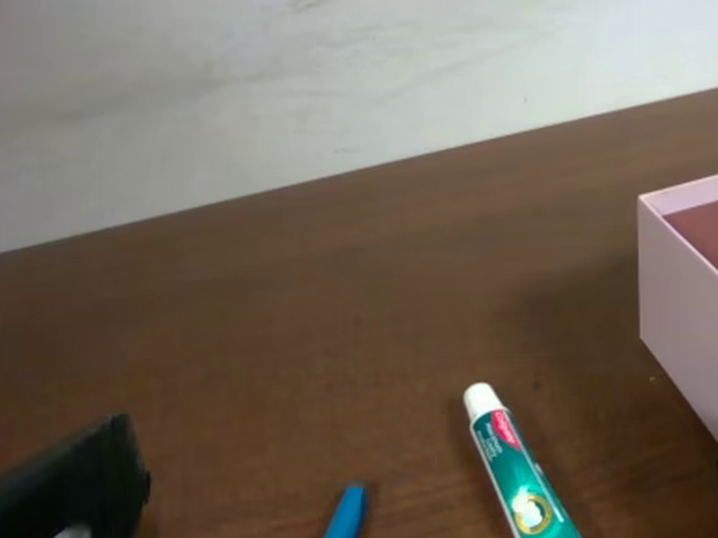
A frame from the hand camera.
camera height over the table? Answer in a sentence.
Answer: The camera is at 24.7 centimetres.
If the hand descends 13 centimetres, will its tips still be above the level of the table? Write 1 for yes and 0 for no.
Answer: 1.
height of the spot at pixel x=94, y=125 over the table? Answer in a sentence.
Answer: It's 10.7 centimetres up.
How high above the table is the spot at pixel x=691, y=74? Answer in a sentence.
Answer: Its height is 2.2 centimetres.
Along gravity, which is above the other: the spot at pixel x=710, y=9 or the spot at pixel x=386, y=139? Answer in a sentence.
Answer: The spot at pixel x=710, y=9 is higher.
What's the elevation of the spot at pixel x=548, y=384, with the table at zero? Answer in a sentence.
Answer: It's 0.0 centimetres up.
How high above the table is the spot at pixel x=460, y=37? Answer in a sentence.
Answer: It's 11.0 centimetres up.
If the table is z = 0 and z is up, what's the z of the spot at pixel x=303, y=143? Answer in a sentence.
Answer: It's 4.2 centimetres up.
